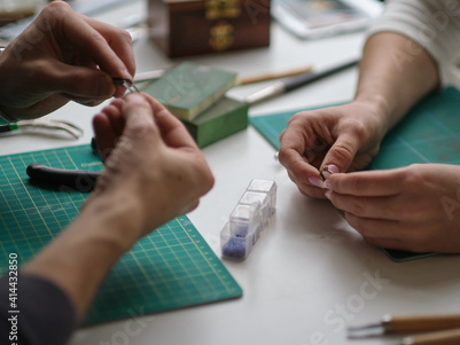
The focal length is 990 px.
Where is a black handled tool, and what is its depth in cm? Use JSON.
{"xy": [63, 178], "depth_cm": 88.8}
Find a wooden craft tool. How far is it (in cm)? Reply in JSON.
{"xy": [431, 322], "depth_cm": 74.8}
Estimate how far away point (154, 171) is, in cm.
73.4
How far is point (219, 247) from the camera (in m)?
0.837
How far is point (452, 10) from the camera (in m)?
1.111
